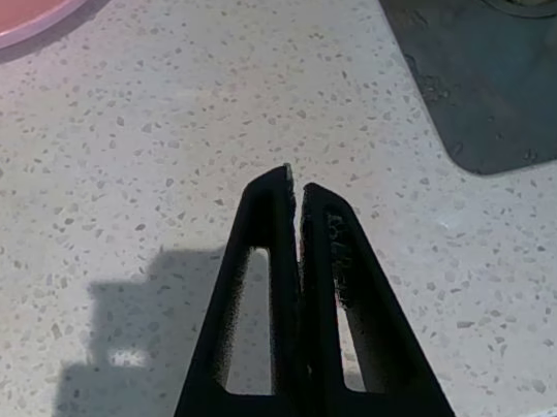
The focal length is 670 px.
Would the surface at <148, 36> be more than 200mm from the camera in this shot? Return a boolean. True
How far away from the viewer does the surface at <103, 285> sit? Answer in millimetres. Somewhere near 255mm.
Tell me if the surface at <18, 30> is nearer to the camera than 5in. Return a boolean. False
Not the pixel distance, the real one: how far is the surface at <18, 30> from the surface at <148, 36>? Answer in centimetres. Best guess: 5.8cm.
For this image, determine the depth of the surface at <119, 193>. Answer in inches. Approximately 10.7in.
